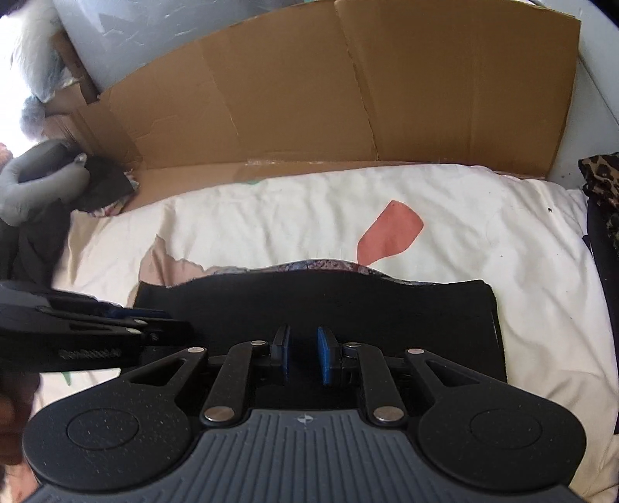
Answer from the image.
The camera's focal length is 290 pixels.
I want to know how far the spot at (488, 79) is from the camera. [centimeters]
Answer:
19.2 cm
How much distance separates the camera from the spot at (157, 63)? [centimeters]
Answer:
32.8 cm
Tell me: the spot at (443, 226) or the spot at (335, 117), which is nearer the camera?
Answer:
the spot at (443, 226)
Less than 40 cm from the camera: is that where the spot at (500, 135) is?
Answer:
yep
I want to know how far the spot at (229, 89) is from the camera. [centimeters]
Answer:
33.9 cm
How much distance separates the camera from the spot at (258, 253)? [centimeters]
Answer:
29.8 cm
